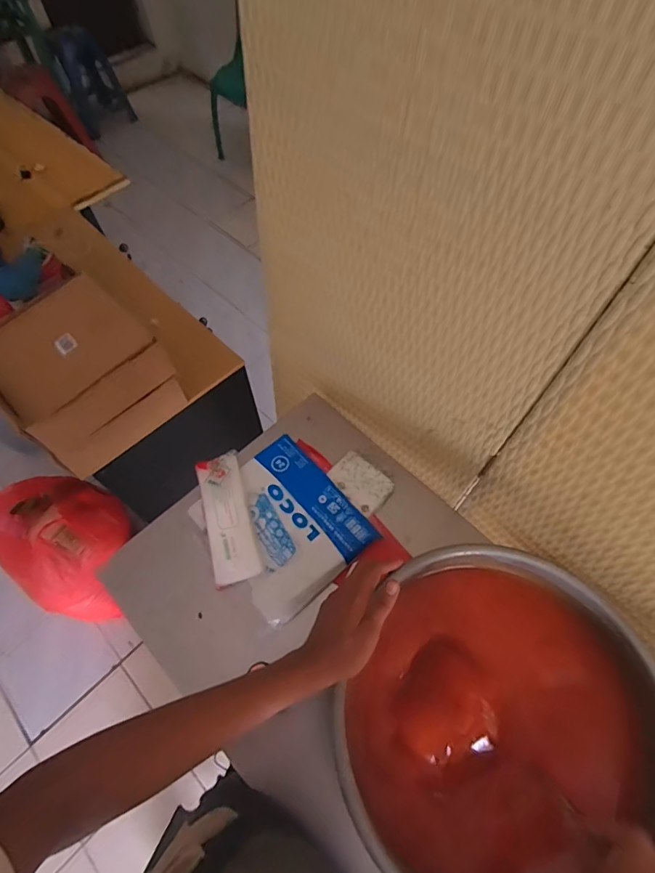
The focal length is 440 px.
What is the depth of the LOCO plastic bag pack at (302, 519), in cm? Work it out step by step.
Opposite edges: (240, 467), (339, 574)
Physical size ≈ 24.0 cm
Size in the image = √((339 - 240)² + (574 - 467)²) = 146 px
Distance from the camera = focal length · physical size / size in the image = 440 · 24.0 / 146 = 72.3 cm
